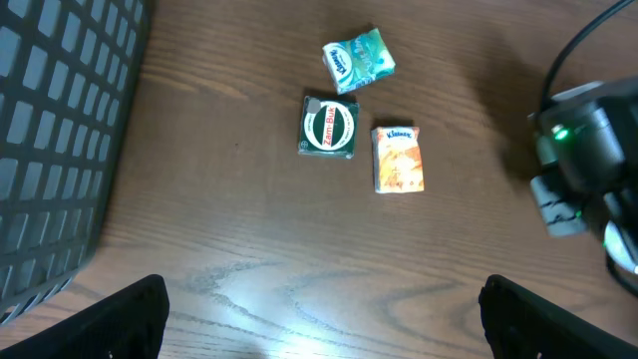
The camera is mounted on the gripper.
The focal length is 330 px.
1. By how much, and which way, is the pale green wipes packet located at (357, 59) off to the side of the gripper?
Right 4.0 centimeters.
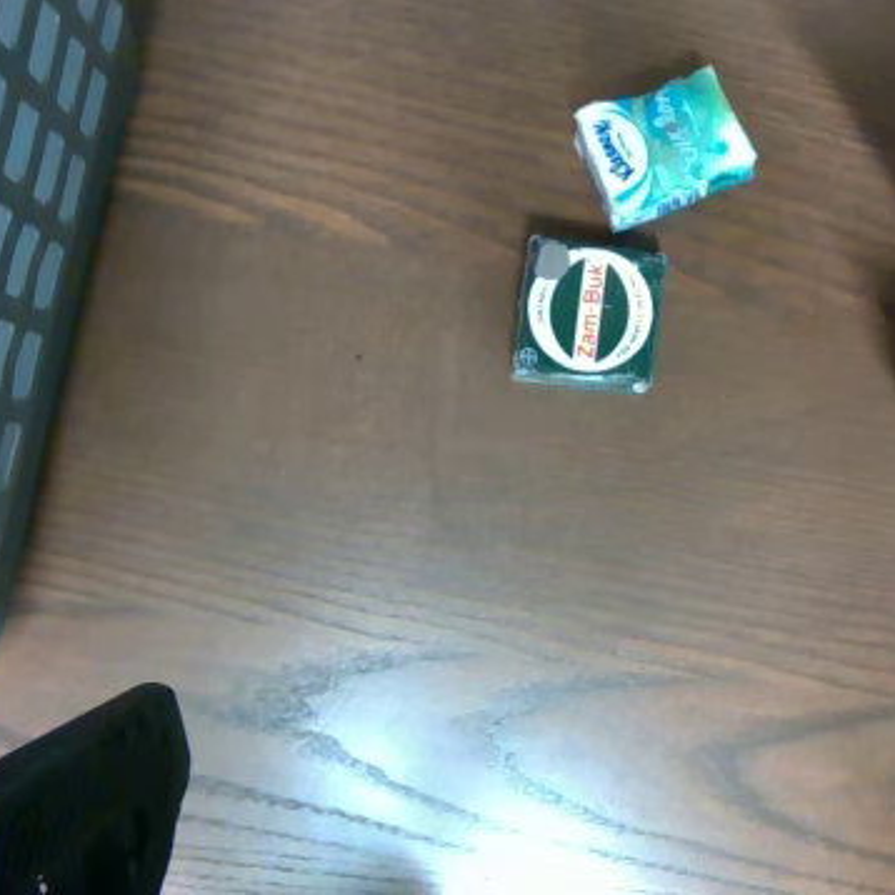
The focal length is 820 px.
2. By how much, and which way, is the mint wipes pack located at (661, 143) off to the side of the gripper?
Right 4.0 centimeters.
